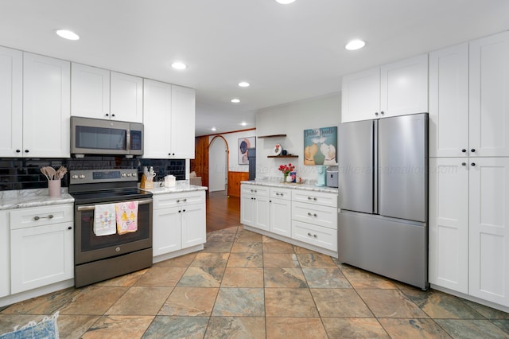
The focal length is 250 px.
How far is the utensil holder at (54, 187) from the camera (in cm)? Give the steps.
Endpoints: (54, 179), (54, 197)
Physical size ≈ 18.4 cm
Size in the image = 197 − 179 = 18 px
Depth = focal length × physical size / size in the image = 250 × 18.4 / 18 = 255.6 cm
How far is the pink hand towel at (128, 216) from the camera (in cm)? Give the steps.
Endpoints: (126, 201), (126, 233)
Physical size ≈ 34.1 cm
Size in the image = 233 − 201 = 32 px
Depth = focal length × physical size / size in the image = 250 × 34.1 / 32 = 266.4 cm
